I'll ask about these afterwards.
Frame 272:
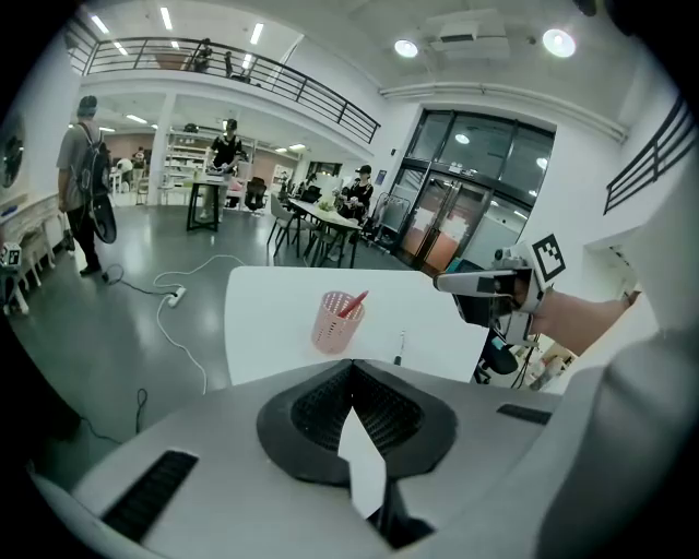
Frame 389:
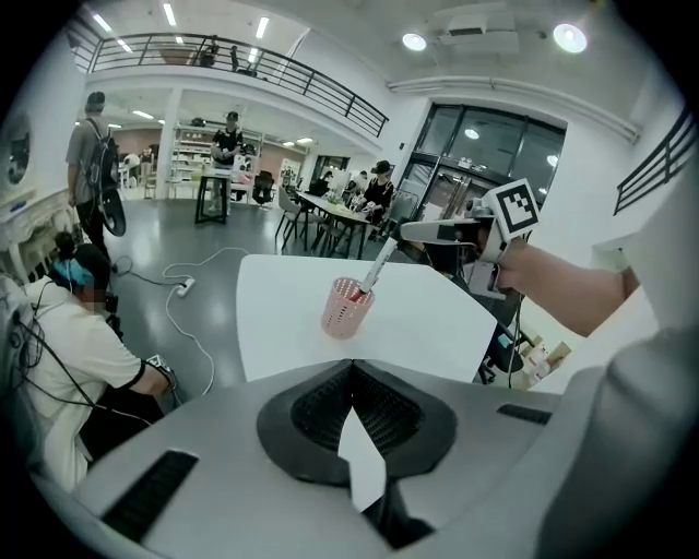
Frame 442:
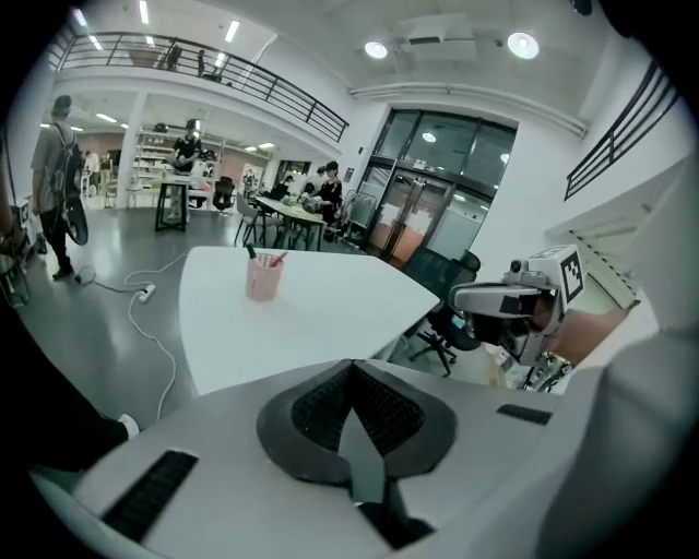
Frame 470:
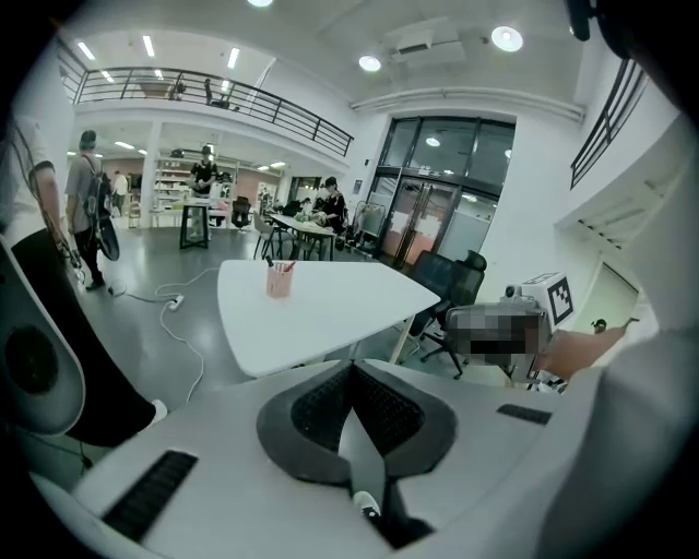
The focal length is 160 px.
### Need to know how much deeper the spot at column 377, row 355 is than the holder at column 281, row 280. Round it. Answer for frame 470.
The spot at column 377, row 355 is farther by 0.9 m.

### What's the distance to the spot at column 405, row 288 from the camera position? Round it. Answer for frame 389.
It's about 0.7 m away.

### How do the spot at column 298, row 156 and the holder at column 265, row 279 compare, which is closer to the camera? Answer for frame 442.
It looks like the holder at column 265, row 279 is nearer.

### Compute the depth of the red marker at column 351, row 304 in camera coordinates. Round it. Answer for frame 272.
0.3 m from the camera.

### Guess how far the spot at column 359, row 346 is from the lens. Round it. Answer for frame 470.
I'd say 1.5 m.

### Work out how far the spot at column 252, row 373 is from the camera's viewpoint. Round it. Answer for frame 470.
It's 0.3 m away.

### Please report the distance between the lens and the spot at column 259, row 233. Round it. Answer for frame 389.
Approximately 2.4 m.

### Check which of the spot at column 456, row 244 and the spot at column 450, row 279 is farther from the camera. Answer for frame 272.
The spot at column 456, row 244, by depth.

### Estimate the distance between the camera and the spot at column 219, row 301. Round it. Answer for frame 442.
I'd say 0.3 m.

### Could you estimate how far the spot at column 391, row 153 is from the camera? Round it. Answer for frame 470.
Estimated at 4.2 m.

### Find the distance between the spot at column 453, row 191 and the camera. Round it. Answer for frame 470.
That's 3.3 m.

